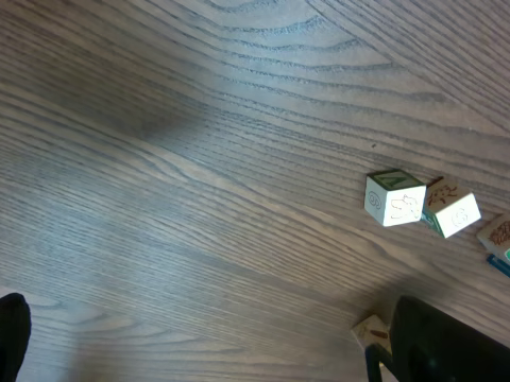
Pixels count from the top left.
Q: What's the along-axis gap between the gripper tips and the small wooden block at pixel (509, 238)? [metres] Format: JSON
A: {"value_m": 0.172}
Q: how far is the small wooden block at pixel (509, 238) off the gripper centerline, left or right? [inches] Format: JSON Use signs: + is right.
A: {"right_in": 10.1}
